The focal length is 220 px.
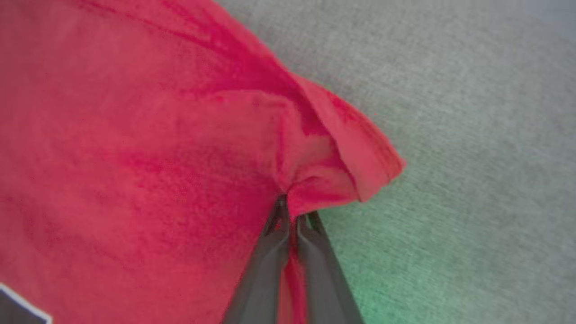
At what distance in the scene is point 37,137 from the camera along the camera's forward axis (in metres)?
0.099

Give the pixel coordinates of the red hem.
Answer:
[360,170]

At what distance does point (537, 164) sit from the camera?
0.095 meters
